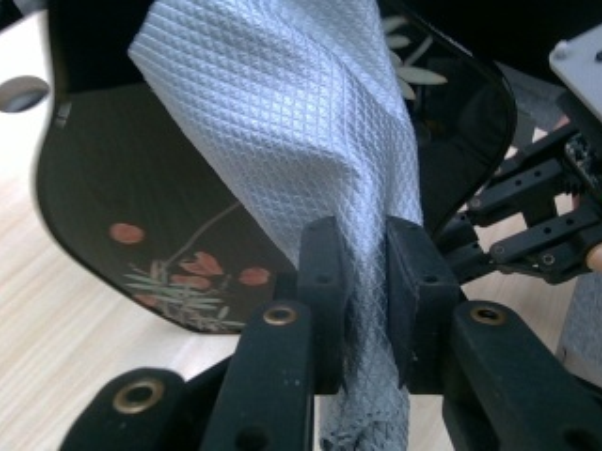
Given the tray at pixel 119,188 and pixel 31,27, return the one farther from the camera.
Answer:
Pixel 31,27.
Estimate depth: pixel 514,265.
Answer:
Approximately 196 millimeters.
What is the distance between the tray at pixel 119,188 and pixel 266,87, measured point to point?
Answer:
Approximately 112 millimeters.
